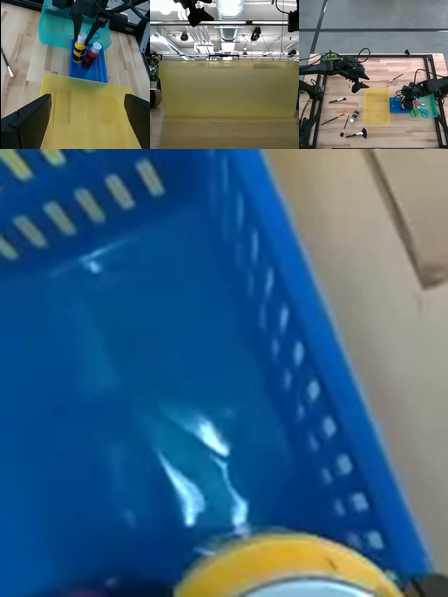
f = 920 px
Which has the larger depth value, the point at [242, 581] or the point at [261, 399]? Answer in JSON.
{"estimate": "point at [261, 399]"}

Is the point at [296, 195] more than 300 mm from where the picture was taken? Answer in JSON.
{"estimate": false}

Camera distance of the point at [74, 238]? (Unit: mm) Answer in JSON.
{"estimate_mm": 209}

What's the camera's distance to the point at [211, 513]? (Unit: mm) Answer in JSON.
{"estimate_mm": 204}

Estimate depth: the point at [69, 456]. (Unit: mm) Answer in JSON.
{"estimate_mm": 210}

